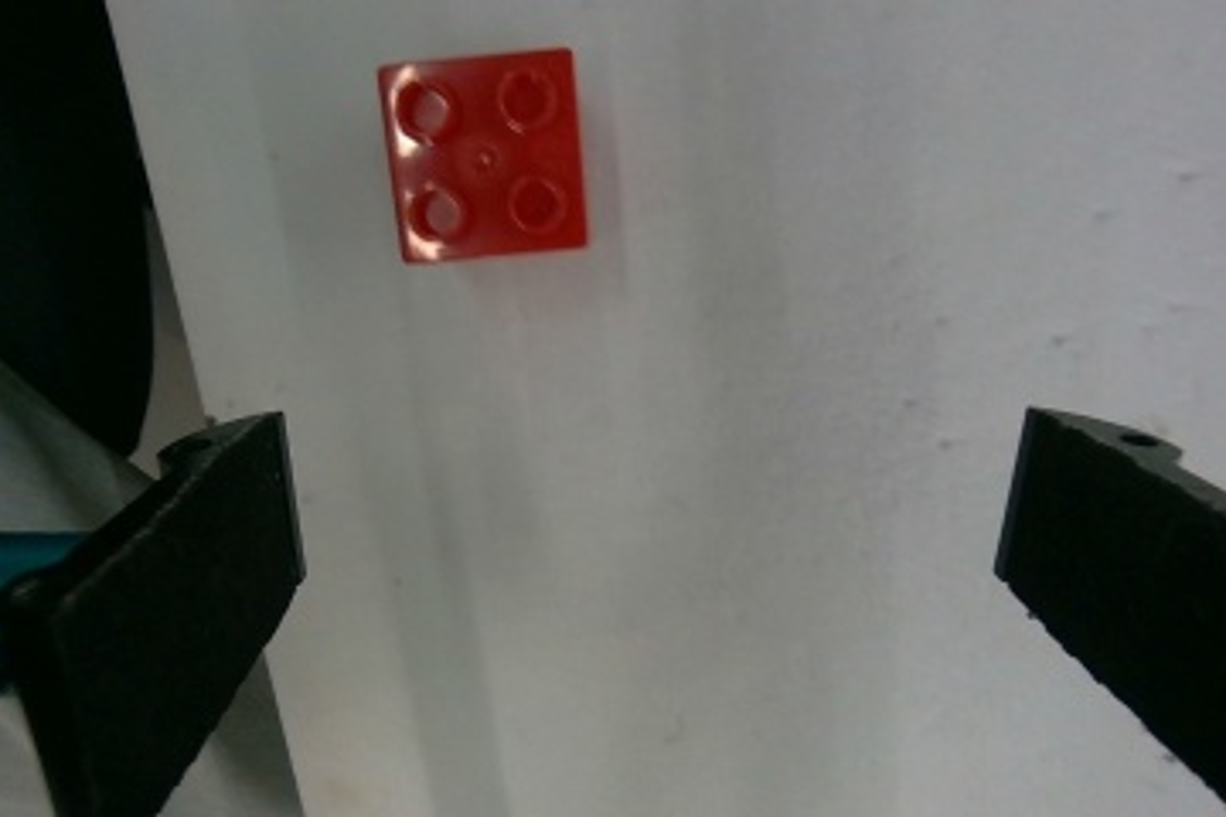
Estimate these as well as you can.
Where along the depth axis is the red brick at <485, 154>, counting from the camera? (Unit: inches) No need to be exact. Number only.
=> 5
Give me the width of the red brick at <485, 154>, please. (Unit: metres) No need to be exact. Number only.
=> 0.03
